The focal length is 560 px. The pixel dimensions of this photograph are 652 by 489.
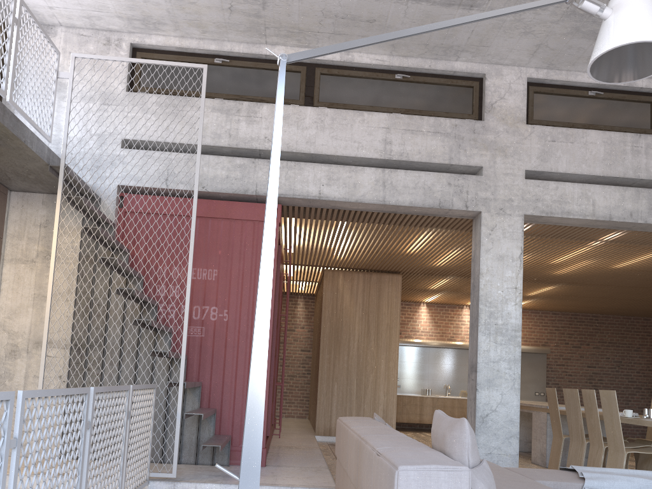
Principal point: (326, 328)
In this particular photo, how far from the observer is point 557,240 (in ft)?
25.9

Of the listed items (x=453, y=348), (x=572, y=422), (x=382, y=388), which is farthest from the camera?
(x=453, y=348)

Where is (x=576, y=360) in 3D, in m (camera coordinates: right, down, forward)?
(6.64, 0.85, 14.79)

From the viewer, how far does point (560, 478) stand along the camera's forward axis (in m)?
4.51

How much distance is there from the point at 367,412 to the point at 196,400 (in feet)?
15.2

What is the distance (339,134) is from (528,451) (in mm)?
6814

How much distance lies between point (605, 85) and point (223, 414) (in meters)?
6.22

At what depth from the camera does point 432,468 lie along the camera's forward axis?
242 cm

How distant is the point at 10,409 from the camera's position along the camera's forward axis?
2536 millimetres

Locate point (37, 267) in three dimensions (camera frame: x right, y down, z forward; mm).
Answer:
(-3275, -699, 6347)

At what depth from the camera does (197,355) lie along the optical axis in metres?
6.50

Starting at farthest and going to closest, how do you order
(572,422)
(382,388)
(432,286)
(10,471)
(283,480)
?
1. (432,286)
2. (382,388)
3. (572,422)
4. (283,480)
5. (10,471)

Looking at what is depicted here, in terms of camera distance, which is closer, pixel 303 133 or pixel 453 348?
pixel 303 133

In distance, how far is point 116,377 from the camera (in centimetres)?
630

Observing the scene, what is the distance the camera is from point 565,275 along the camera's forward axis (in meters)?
10.2

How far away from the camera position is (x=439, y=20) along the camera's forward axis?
242 inches

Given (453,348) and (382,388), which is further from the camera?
(453,348)

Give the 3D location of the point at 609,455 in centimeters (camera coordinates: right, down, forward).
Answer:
(319, 143, 629)

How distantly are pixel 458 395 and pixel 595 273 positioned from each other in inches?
203

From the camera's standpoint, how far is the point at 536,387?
1422cm

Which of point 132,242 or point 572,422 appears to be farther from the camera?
point 572,422

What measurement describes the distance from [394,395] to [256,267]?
4.74 meters

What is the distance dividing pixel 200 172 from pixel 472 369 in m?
3.99
